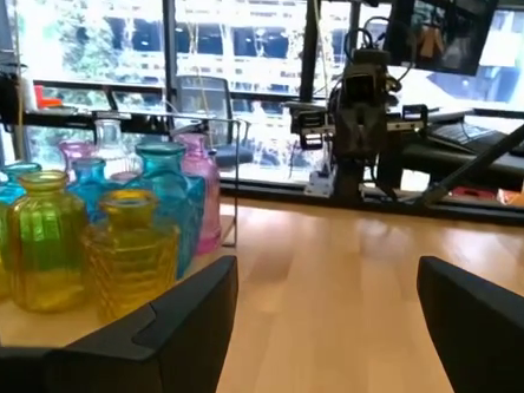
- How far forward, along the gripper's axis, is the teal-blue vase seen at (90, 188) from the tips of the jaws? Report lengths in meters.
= 0.240
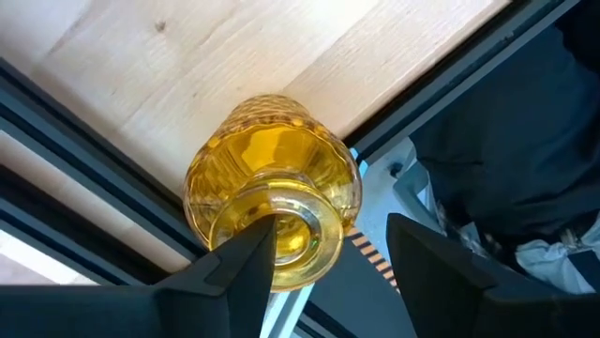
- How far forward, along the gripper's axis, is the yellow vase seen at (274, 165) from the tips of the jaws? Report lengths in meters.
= 0.012
